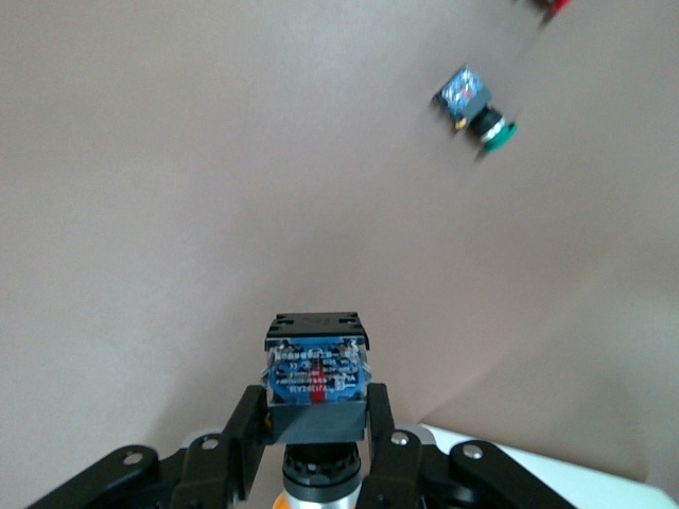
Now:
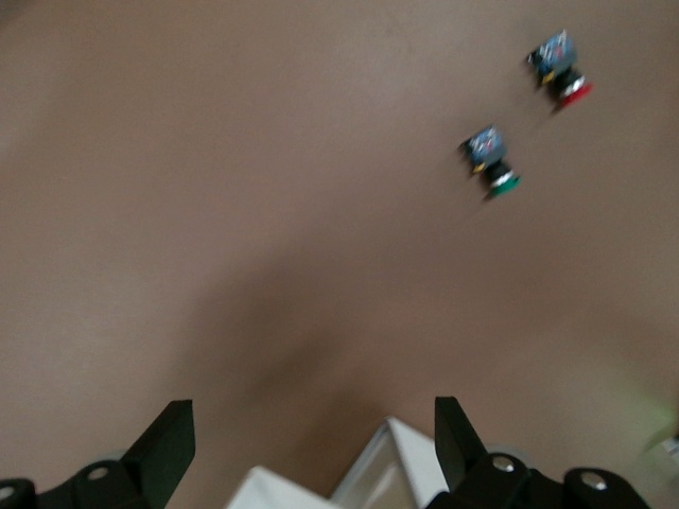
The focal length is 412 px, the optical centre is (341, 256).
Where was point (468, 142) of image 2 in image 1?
[440, 95]
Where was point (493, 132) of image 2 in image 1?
[469, 73]
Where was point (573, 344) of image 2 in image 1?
[621, 298]
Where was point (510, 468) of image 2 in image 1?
on the gripper
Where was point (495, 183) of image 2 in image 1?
[486, 137]
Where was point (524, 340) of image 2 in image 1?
[561, 309]
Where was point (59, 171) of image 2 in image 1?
out of view
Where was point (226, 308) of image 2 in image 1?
[210, 355]
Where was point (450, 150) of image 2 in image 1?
[421, 108]
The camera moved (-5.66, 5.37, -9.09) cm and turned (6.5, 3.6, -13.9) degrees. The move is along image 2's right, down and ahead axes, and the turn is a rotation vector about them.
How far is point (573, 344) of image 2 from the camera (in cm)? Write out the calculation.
Same point in image 1: (621, 298)
Lens distortion: small
With the camera's turn undone = (621, 298) rotated by (-6.5, -3.6, 13.9) degrees = (568, 406)
Shift in y = 406 - 344 = 62 px
Pixels from centre = 406 - 256 = 150 px
Depth = (focal length * move down - pixels from centre * move ahead) / shift = (412 * 5.37 - 150 * (-9.09)) / 62 = (2212.44 - (-1363.5)) / 62 = 3575.94 / 62 = 57.7 cm
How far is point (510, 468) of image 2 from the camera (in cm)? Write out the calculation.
Same point in image 1: it moves with the camera, so can't triangulate
Estimated depth: about 10.1 cm
